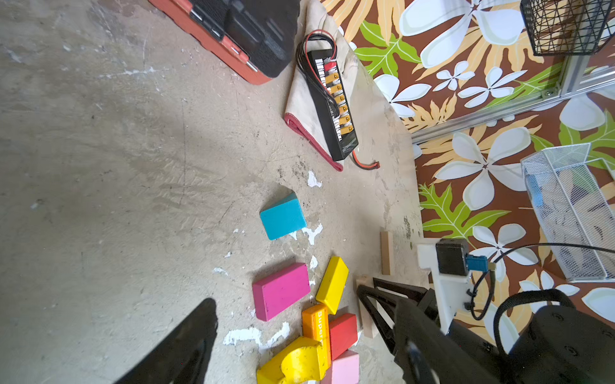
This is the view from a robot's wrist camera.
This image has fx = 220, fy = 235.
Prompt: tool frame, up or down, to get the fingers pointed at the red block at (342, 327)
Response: Down

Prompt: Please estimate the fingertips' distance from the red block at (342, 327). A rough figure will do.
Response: Around 21cm

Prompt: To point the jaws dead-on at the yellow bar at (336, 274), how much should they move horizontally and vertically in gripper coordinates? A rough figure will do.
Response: Right: 4cm; down: 12cm

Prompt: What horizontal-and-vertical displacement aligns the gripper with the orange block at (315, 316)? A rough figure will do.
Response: Right: 1cm; down: 13cm

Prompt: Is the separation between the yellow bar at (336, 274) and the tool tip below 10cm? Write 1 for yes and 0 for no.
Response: 0

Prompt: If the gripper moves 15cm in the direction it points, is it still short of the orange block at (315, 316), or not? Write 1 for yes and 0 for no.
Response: 0

